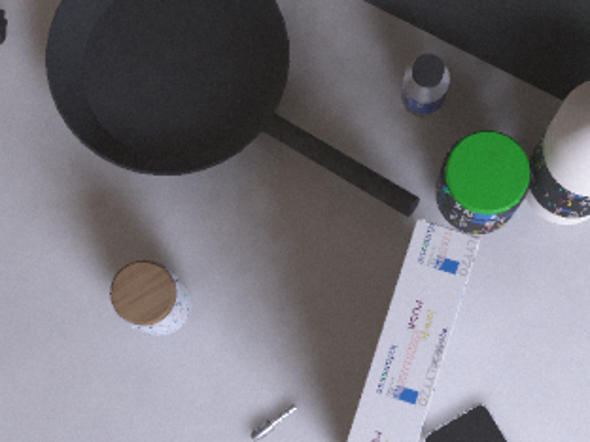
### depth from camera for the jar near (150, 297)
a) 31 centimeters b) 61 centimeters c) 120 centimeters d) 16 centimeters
c) 120 centimeters

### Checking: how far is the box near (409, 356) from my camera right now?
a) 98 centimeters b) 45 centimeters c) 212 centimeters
a) 98 centimeters

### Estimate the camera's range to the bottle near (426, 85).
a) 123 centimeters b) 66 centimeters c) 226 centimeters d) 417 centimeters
a) 123 centimeters

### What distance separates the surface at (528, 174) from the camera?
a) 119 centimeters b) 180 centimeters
a) 119 centimeters

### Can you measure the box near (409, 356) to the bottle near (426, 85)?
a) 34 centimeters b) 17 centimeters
a) 34 centimeters

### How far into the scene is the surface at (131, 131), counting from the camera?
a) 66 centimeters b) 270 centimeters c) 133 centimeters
c) 133 centimeters

